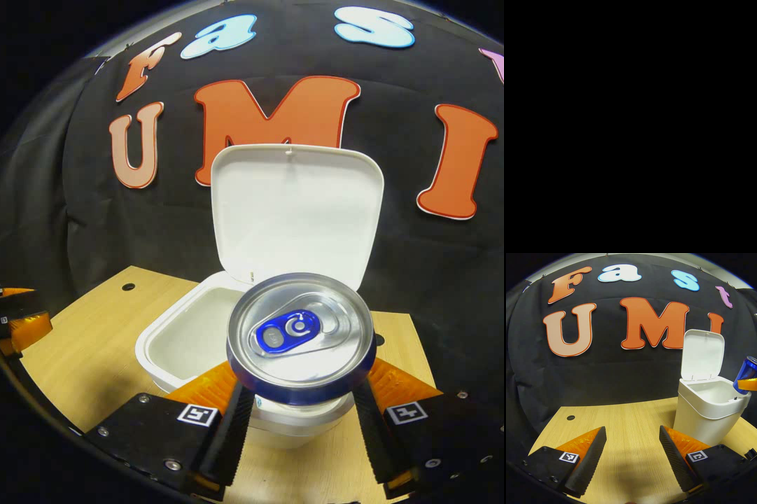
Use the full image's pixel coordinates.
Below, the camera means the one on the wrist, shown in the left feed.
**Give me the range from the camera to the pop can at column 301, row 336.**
9 cm

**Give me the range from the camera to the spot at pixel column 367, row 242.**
22 cm

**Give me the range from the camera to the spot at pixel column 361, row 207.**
21 cm

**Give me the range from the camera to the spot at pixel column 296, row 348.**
8 cm

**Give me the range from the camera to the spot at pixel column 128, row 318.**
61 cm

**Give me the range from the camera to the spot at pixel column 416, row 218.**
39 cm

